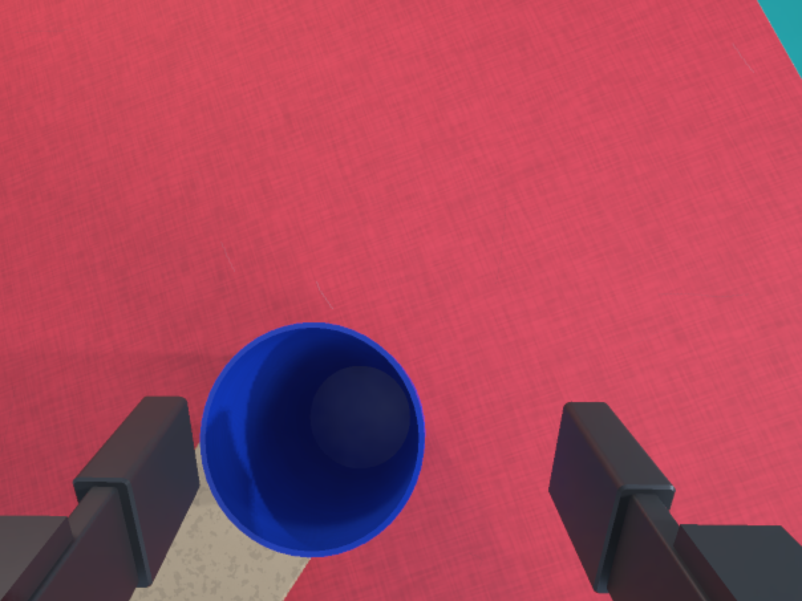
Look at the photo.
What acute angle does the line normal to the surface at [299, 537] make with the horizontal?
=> 1°
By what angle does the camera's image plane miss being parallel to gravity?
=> 79°
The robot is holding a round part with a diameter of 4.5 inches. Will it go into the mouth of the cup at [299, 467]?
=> No
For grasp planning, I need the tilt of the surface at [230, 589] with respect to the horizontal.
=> 0°
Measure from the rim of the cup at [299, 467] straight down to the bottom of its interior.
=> 3.8 inches
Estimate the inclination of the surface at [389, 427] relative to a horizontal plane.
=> 0°
